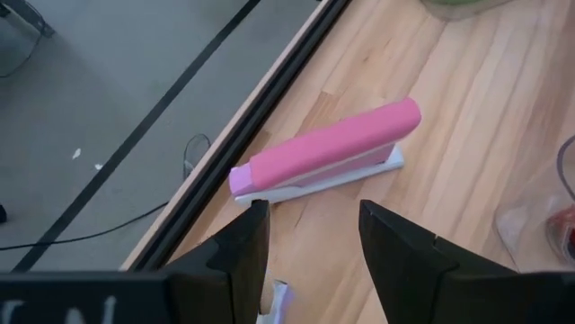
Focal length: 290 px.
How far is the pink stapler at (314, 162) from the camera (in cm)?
24.5
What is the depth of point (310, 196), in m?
0.292
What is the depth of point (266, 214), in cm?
9.4
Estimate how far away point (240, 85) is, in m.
1.476
